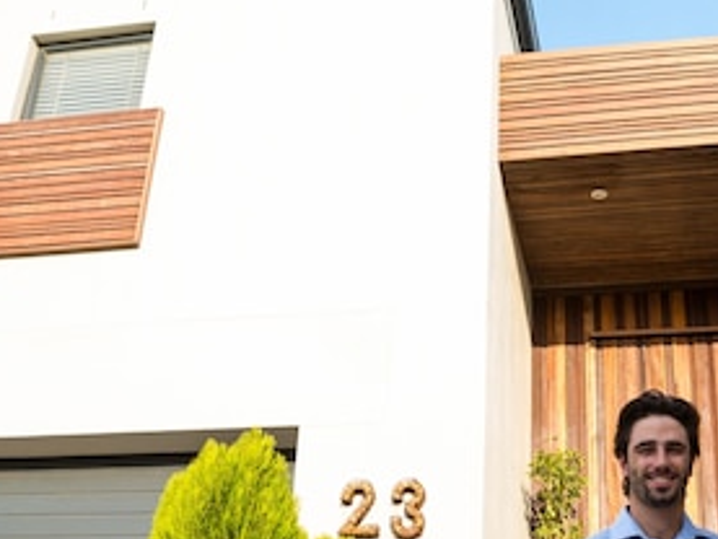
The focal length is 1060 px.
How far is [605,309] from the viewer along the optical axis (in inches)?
318

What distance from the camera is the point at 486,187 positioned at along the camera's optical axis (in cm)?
633

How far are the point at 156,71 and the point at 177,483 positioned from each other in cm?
376

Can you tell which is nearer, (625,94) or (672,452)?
(672,452)

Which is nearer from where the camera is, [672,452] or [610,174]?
[672,452]

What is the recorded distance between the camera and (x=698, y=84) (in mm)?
6533

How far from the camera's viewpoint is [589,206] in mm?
7119

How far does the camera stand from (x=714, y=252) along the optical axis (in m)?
7.54

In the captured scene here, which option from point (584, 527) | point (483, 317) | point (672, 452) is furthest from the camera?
point (584, 527)

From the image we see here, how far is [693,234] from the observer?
7.35m

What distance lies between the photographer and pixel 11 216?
7039 millimetres

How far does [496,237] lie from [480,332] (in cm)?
88

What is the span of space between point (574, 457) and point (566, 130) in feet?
7.58

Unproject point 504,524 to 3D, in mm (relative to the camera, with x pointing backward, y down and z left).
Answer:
(-6224, 1528, -871)

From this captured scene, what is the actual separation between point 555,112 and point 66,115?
339 cm

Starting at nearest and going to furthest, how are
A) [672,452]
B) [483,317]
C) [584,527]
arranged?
1. [672,452]
2. [483,317]
3. [584,527]

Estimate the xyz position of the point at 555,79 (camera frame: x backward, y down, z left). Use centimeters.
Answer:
(-687, -125, -130)

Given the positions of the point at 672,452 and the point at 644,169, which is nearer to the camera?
the point at 672,452

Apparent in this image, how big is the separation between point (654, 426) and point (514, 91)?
5008 millimetres

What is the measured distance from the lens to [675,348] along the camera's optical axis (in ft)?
25.5

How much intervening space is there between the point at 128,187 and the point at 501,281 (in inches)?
96.2

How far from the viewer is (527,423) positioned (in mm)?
7524

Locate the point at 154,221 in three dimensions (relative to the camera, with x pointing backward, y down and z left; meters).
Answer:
(-6.80, -0.30, 1.27)
